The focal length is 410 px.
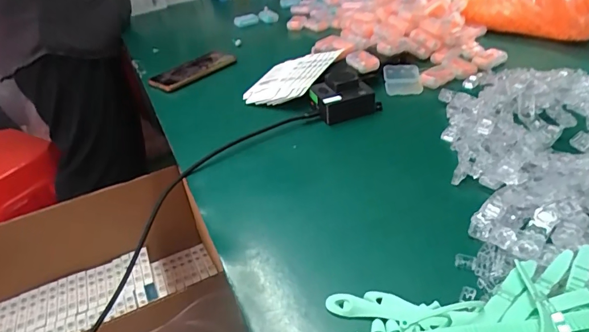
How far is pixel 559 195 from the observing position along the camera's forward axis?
0.38m

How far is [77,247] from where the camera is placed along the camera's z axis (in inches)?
35.69

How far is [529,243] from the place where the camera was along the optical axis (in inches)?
13.87

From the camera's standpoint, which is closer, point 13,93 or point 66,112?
point 66,112

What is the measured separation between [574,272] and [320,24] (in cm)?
66.5

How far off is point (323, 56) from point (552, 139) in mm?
354

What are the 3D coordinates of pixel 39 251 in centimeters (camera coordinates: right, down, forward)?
(-56.1, 18.7, 89.4)

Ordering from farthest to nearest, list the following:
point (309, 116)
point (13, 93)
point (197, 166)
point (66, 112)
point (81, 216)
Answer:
point (13, 93), point (66, 112), point (81, 216), point (309, 116), point (197, 166)

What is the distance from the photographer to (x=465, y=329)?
0.27 meters

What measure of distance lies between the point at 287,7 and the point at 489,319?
81.4cm

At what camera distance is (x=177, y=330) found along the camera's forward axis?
1.977 ft

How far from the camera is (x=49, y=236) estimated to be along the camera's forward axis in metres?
0.88

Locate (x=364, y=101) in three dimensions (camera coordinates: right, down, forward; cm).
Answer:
(9.8, -8.9, 56.4)

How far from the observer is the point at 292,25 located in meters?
0.82

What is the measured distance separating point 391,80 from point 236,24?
1.561ft

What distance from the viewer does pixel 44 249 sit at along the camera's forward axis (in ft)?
2.93

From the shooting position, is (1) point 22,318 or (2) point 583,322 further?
(1) point 22,318

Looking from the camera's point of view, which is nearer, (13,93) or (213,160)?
(213,160)

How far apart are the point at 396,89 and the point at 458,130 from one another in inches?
5.61

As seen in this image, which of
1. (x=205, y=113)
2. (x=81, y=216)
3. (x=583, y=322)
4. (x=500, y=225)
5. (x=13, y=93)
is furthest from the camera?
(x=13, y=93)

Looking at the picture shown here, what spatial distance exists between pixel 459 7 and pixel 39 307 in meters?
1.06

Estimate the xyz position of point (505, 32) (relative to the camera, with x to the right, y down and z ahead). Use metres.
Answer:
(0.382, -0.242, 0.736)

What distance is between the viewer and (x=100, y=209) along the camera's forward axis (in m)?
0.86
